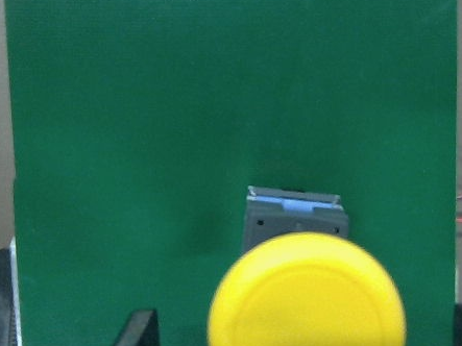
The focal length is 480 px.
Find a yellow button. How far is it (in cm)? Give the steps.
Pixel: (308, 312)
Edges: (210, 312), (403, 312)
Size in pixels = 403 - 210 = 193 px
Actual size ≈ 5.6 cm
Depth = focal length · actual size / size in pixels = 480 · 5.6 / 193 = 13.9 cm
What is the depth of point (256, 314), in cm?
13.3
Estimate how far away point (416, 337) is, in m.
0.168
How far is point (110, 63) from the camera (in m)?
0.157
